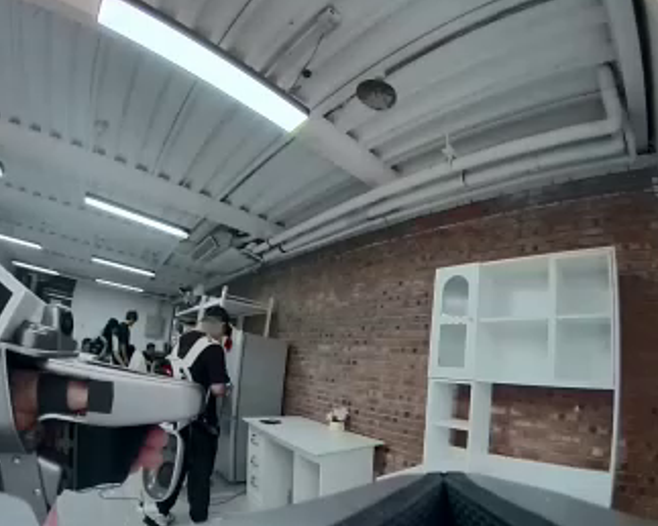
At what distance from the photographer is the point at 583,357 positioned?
1076 millimetres

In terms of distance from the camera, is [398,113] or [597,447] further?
[398,113]

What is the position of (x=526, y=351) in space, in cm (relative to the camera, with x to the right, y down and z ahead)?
(100.8, 44.7, 132.9)

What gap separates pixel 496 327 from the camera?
1.495 metres

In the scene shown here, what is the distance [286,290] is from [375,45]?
2764 mm

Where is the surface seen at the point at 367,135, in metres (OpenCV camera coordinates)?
(0.235, -0.917, 2.236)

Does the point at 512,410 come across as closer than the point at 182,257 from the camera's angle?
Yes

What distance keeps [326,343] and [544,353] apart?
199.4cm

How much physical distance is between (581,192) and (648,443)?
146.0 cm

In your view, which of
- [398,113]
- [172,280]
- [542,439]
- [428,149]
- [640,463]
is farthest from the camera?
[172,280]

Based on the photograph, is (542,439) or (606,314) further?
(542,439)

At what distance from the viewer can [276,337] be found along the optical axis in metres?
3.707

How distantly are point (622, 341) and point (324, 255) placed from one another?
2.764 meters

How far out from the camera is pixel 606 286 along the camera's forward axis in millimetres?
1084

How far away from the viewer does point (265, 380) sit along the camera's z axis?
3.127m

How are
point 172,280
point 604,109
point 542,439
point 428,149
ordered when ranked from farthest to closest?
1. point 172,280
2. point 428,149
3. point 604,109
4. point 542,439

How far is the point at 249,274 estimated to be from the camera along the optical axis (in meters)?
4.903

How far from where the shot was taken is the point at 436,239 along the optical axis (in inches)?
86.50

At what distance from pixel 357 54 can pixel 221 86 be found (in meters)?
0.719

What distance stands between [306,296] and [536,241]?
93.88 inches

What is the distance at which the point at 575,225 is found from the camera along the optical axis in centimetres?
138.5

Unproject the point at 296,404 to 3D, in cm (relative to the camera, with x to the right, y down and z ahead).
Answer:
(-39.3, 139.2, 302.7)

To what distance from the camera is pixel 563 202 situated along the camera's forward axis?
1489mm
